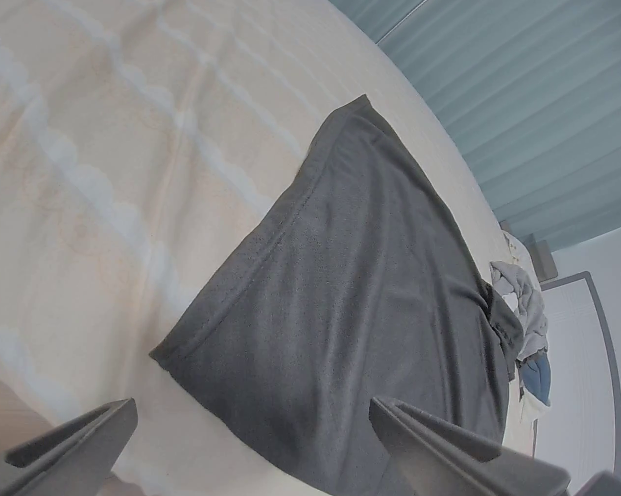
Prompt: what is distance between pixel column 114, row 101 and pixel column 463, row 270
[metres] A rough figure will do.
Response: Looks like 0.47 metres.

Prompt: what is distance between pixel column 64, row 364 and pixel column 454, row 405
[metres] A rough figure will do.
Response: Looks like 0.34 metres.

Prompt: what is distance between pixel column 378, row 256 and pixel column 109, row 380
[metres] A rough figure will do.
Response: Looks like 0.20 metres.

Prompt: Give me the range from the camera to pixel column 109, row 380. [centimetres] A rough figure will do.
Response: I'd say 7 centimetres.

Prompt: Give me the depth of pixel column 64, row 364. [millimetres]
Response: That's 60 millimetres.

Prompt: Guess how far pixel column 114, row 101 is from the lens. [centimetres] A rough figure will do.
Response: 11 centimetres or so.

